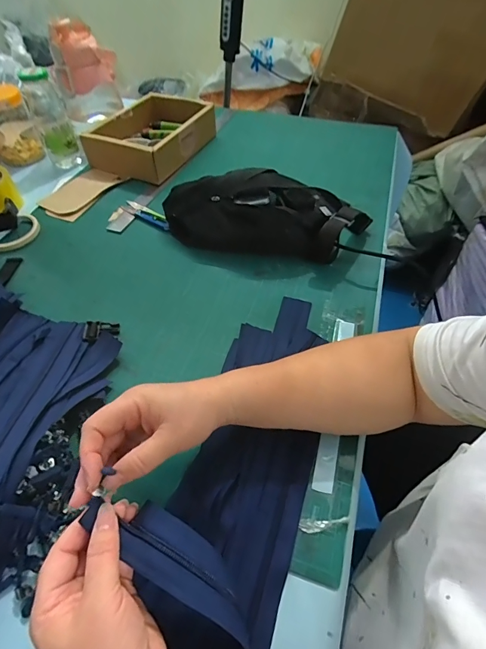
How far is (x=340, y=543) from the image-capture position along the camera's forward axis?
1.025 feet

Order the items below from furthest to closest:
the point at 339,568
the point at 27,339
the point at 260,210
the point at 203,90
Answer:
1. the point at 203,90
2. the point at 260,210
3. the point at 27,339
4. the point at 339,568

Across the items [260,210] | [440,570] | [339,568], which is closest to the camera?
[440,570]

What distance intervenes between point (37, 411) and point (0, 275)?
0.895ft

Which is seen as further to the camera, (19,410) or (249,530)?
(19,410)

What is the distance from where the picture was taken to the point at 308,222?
1.679ft

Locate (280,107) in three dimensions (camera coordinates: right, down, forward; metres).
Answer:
(0.172, -1.000, 1.643)

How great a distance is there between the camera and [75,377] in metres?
0.40

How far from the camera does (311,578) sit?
30.0 centimetres

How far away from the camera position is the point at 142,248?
557 mm

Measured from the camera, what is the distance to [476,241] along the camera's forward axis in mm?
1121

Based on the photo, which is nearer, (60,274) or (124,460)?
(124,460)

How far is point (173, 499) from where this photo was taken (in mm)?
335

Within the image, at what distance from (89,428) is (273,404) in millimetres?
156

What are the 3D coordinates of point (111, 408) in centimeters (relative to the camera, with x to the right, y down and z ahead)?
(-10.3, 6.6, 28.0)

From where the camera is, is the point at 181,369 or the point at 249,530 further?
the point at 181,369

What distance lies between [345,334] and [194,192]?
0.31 metres

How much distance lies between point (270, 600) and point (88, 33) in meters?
0.91

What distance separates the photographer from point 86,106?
752 mm

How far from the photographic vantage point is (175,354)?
44.4 centimetres

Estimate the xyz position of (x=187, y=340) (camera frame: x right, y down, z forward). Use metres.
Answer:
(-0.071, 0.021, 0.453)

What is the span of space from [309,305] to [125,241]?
0.31 m

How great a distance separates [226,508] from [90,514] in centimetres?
11.4
